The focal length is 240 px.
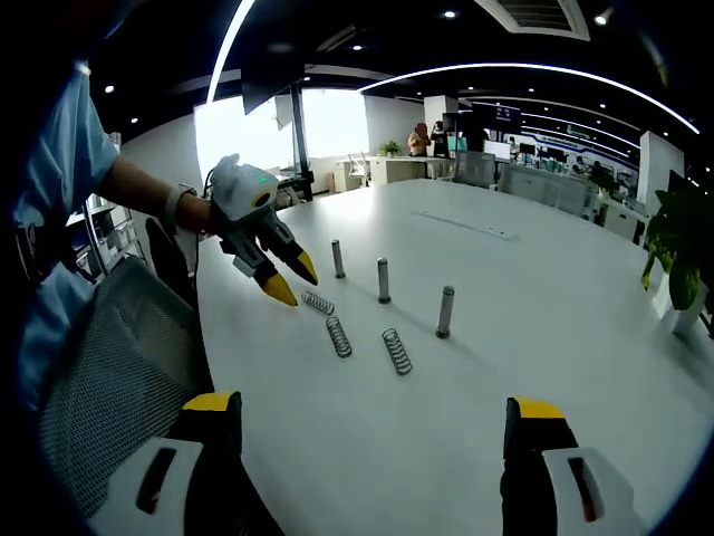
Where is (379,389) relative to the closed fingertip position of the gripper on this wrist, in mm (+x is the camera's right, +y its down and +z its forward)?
(8, 33, 71)

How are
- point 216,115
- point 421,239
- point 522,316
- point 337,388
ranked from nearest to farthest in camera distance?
point 337,388 < point 522,316 < point 421,239 < point 216,115

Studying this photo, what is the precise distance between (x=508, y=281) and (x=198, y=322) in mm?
501

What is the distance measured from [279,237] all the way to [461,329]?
10.09 inches

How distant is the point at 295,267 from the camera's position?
31.0 centimetres

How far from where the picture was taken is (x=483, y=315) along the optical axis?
26.3 cm

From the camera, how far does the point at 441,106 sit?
360.4 centimetres

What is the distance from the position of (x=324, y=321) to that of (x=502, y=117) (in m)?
2.795

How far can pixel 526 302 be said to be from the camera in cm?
27.1

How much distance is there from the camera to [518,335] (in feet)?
0.744

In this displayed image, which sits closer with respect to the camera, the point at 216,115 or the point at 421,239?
the point at 421,239

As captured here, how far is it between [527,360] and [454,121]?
339.7 centimetres

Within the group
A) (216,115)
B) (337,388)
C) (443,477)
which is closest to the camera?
(443,477)

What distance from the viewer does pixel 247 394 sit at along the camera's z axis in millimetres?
193

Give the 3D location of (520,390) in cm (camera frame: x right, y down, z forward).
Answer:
(14.3, 9.9, 17.0)

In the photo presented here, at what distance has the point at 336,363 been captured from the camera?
0.742ft

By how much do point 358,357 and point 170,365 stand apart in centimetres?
23.0

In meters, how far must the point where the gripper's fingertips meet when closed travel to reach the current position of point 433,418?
0.081

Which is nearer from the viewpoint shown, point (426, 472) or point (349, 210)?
point (426, 472)

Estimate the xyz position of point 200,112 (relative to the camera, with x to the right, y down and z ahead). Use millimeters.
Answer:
(-2715, -2798, 2366)

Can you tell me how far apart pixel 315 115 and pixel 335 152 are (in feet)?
2.905

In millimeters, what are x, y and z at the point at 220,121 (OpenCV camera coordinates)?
(-2397, -2662, 2648)

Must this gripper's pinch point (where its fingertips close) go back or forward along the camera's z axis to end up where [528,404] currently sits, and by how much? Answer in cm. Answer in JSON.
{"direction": "back", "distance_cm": 4.7}

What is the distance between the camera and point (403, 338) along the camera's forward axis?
0.809 ft

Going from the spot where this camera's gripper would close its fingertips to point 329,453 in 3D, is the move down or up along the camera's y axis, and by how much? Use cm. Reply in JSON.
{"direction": "down", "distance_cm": 6.9}

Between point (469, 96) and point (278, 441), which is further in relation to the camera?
point (469, 96)

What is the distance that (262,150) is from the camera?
3.297m
